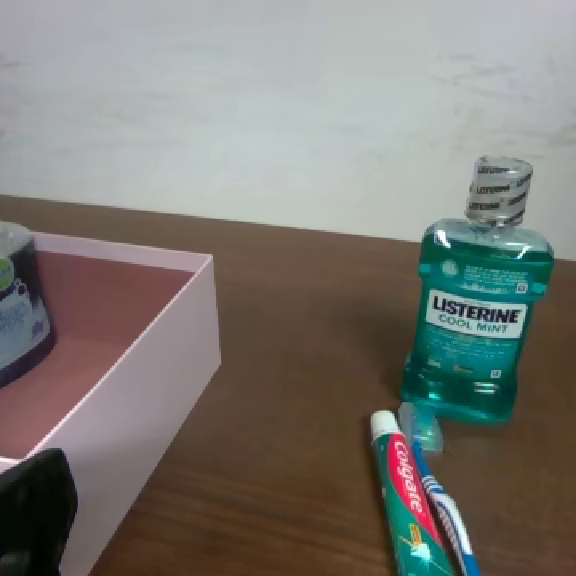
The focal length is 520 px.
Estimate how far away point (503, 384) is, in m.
0.338
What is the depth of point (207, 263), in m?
0.346
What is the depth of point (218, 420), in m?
0.348
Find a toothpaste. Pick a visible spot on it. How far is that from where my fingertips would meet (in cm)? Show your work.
Where the fingertips would meet: at (320, 477), depth ≈ 9.5 cm
Toothpaste: at (420, 535), depth ≈ 25.9 cm
Ahead = object depth - fingertip depth = 25.9 - 9.5 = 16.4 cm
Right of the fingertips ≈ 4.9 cm
Down from the fingertips ≈ 9.0 cm
Distance = √(ahead² + right² + down²) = √(16.4² + 4.9² + 9.0²) = 19.3 cm
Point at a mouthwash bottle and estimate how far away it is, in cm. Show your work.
Position in the image: (488, 258)
Opposite edges: (419, 272), (534, 301)
Size in pixels = √((534 - 419)² + (301 - 272)²) = 119 px
Actual size ≈ 6.9 cm
Depth = focal length · actual size / size in pixels = 520 · 6.9 / 119 = 30.2 cm
